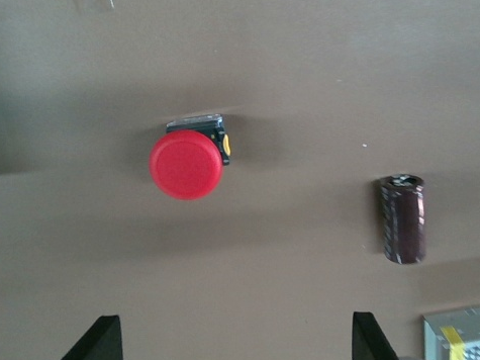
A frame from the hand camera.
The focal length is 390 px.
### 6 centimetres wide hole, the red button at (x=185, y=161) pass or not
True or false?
True.

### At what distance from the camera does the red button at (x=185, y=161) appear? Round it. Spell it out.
Twenty-one centimetres.

